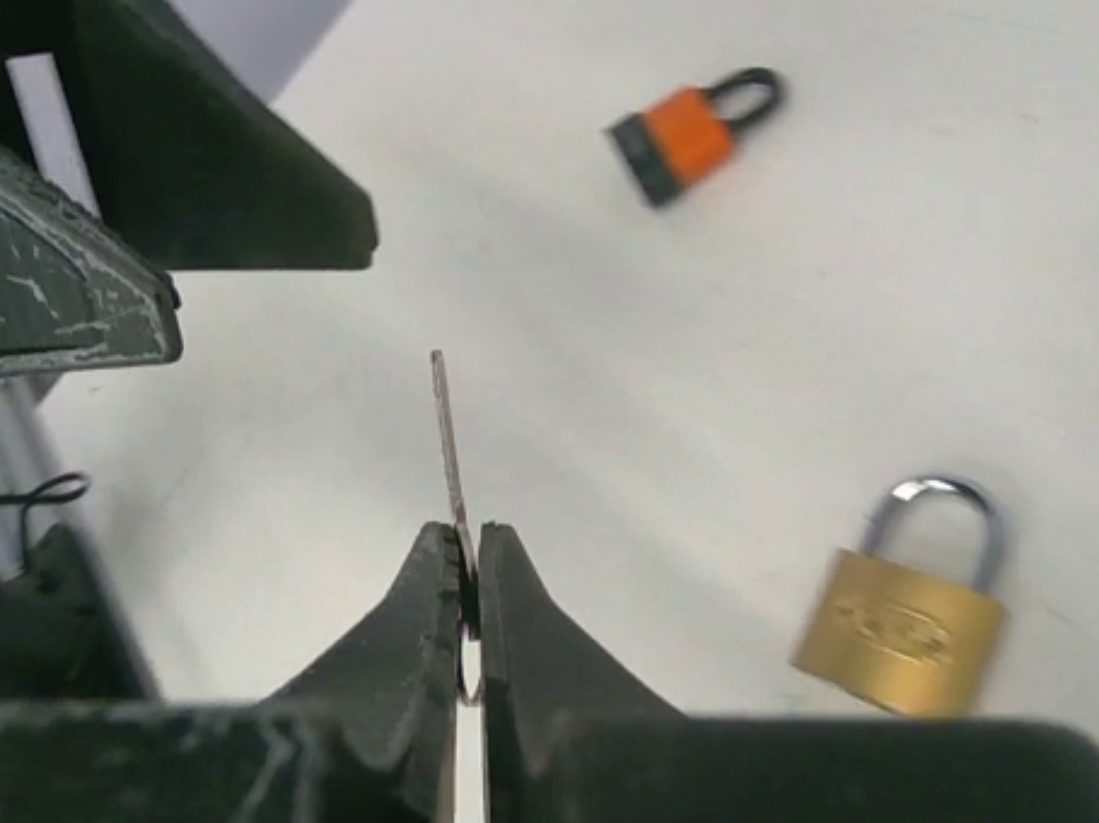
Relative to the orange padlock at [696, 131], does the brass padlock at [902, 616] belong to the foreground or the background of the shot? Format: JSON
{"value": "the foreground"}
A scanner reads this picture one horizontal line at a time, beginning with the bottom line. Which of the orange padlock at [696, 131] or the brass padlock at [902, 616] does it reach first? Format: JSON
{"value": "the brass padlock"}
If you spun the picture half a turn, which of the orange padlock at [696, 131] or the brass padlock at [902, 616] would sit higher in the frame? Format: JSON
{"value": "the brass padlock"}
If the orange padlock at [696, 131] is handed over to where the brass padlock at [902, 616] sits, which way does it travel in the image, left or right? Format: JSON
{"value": "right"}
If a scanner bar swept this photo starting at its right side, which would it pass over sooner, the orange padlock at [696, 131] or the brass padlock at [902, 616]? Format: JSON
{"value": "the brass padlock"}
